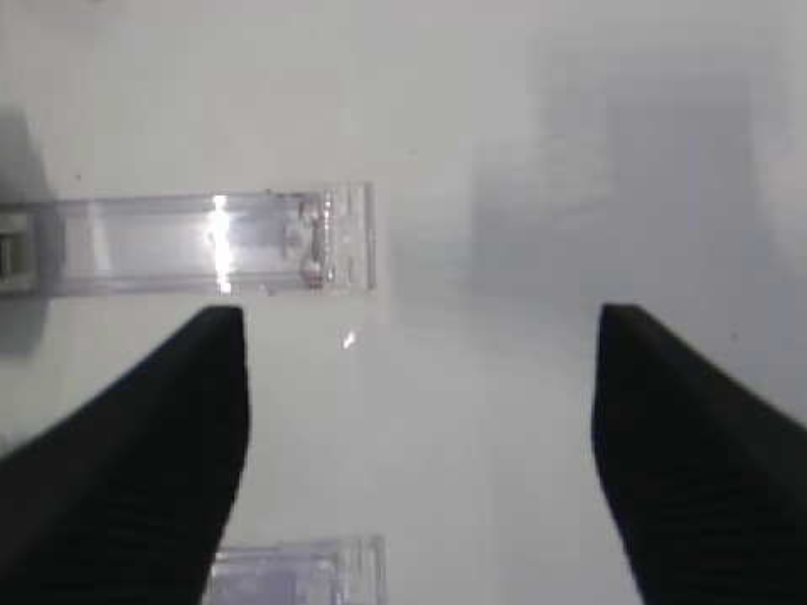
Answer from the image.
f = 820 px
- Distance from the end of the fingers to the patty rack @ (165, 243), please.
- Looks like 0.198 metres.
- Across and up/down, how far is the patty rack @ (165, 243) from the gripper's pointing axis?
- You'd move 0.091 metres to the left and 0.059 metres down.
